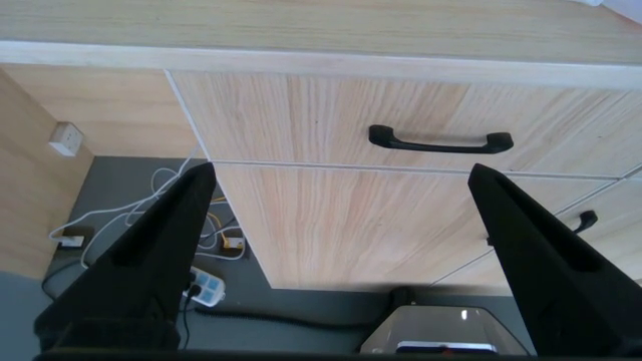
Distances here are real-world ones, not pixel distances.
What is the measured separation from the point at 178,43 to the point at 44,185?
3.227 ft

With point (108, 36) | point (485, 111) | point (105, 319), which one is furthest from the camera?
point (485, 111)

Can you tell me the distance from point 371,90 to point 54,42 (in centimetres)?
21.2

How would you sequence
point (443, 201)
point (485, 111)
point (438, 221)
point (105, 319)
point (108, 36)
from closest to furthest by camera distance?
point (105, 319), point (108, 36), point (485, 111), point (443, 201), point (438, 221)

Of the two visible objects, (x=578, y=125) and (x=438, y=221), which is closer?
(x=578, y=125)

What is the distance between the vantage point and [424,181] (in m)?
0.370

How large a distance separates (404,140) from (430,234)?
0.866 ft

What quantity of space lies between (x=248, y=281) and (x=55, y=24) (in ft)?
2.778

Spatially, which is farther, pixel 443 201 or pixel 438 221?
pixel 438 221

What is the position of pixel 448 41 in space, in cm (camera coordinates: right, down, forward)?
(8.6, -9.6, 22.7)

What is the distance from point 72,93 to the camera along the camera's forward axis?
86.2 cm

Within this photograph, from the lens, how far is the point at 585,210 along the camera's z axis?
43.3 centimetres

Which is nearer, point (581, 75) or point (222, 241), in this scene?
point (581, 75)

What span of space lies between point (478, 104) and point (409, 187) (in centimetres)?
14.2

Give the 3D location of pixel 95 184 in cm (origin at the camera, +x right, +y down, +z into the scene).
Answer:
(-71.6, 0.2, 105.1)

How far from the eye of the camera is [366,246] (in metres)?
0.581

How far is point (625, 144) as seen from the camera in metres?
0.306

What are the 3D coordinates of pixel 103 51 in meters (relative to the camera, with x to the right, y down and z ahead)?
(-0.142, -0.086, 0.216)

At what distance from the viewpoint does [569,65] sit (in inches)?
8.86

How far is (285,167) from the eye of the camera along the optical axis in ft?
1.149

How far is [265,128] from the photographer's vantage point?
293 mm

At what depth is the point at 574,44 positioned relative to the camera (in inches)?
9.16

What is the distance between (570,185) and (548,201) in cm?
4.3
